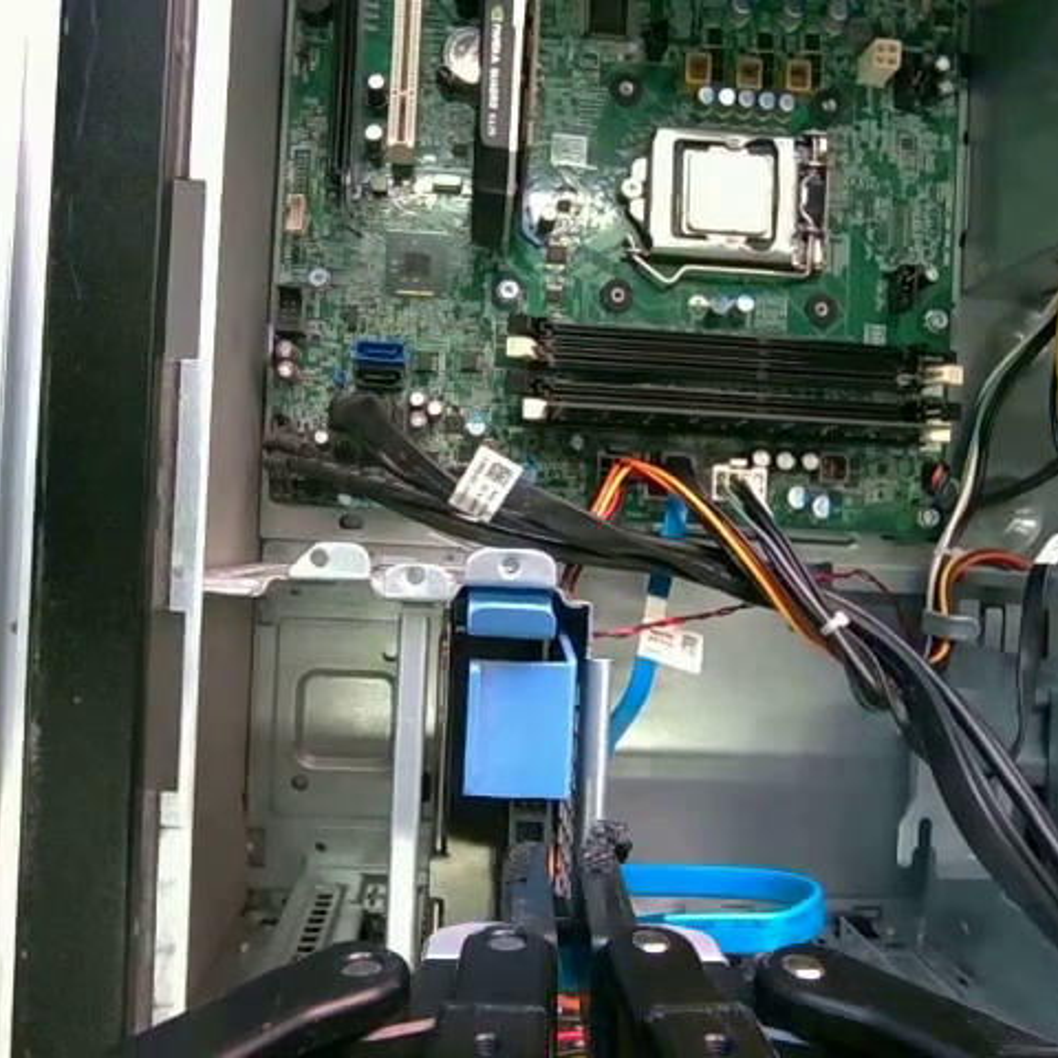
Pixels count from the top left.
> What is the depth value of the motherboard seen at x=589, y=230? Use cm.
Depth: 30.9cm.
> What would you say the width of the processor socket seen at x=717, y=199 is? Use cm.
About 4.8cm, judging by the image.
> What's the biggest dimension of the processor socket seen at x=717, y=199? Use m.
0.073m.
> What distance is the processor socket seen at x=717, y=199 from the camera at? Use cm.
The camera is 30.7cm from the processor socket seen at x=717, y=199.
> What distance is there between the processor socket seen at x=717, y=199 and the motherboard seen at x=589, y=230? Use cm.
Best guess: 4.6cm.
